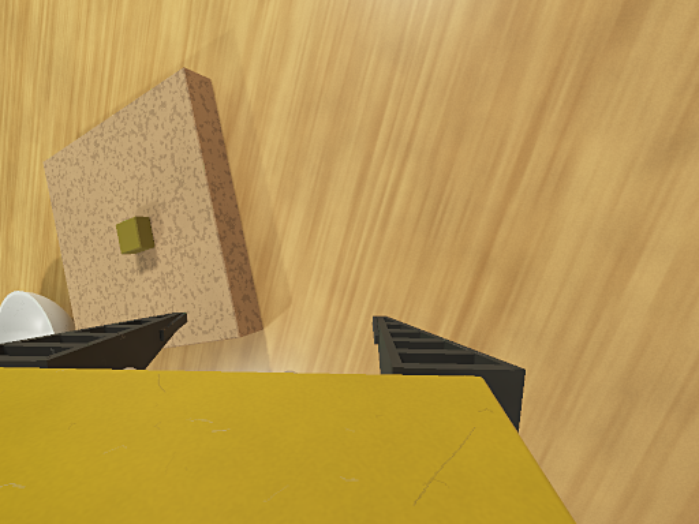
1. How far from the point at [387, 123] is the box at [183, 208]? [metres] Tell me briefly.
The 3D distance between the box at [183, 208] and the point at [387, 123] comes to 0.146 m.
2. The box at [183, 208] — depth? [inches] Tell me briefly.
The box at [183, 208] sits 10.0 in from the camera.
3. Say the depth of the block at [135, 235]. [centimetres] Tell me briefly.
The depth of the block at [135, 235] is 26.0 cm.
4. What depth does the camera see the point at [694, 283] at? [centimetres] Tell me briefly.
The range from the camera to the point at [694, 283] is 15.2 cm.
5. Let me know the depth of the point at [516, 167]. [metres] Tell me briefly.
The distance between the lens and the point at [516, 167] is 0.179 m.
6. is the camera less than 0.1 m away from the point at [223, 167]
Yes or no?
No
